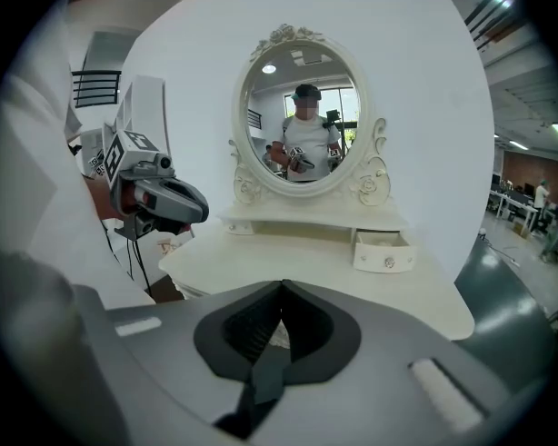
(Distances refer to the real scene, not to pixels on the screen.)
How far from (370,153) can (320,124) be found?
210 mm

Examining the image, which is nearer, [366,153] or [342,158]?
[366,153]

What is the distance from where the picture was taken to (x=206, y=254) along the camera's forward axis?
49.1 centimetres

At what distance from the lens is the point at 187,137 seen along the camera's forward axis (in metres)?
0.683

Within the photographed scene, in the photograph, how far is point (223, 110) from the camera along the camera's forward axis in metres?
0.513

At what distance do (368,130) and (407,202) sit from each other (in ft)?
1.011

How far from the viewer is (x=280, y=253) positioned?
45.4 centimetres

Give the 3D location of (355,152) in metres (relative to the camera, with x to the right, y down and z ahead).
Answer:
(0.256, -0.236, 0.389)

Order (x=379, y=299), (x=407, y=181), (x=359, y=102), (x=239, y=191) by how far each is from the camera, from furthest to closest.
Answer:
1. (x=239, y=191)
2. (x=407, y=181)
3. (x=359, y=102)
4. (x=379, y=299)

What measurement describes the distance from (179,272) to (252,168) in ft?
1.599

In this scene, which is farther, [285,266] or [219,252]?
[219,252]

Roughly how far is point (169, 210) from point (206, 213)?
4.6 cm

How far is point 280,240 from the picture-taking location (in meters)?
0.529

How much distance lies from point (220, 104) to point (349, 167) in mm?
654

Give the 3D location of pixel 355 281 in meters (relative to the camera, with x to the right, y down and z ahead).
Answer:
(0.191, 0.148, 0.304)

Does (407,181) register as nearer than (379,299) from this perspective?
No

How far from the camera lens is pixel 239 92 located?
0.424 metres

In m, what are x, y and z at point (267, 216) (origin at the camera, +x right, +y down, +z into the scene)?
(-0.045, -0.025, 0.536)

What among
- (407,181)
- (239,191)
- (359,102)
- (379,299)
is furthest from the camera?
(239,191)

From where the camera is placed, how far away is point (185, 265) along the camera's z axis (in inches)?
17.23

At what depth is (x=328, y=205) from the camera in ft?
1.686

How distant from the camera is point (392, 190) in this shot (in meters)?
0.401

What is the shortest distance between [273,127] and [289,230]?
43.9 centimetres
